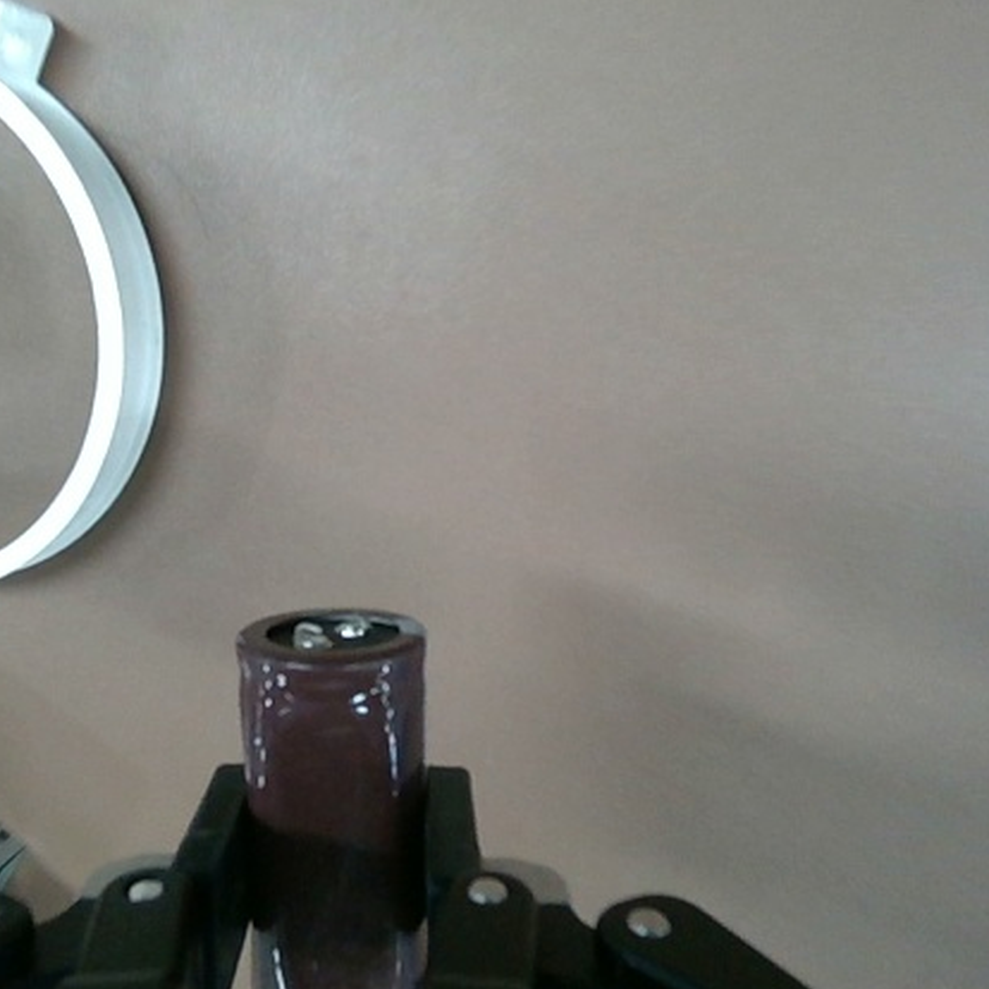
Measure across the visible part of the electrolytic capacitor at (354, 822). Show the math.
True size ~ 2.5 cm
Edge pixels: (256, 822), (421, 822)
Size in the image = 421 - 256 = 165 px
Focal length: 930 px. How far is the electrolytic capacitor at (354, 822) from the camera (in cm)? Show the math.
Depth = focal length * true size / size in the image = 930 * 2.5 / 165 = 14.1 cm
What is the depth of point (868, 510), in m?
0.23
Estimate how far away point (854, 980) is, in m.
0.26
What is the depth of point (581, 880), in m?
0.27
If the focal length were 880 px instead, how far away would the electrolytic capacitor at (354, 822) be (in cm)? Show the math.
Depth = focal length * true size / size in the image = 880 * 2.5 / 165 = 13.3 cm
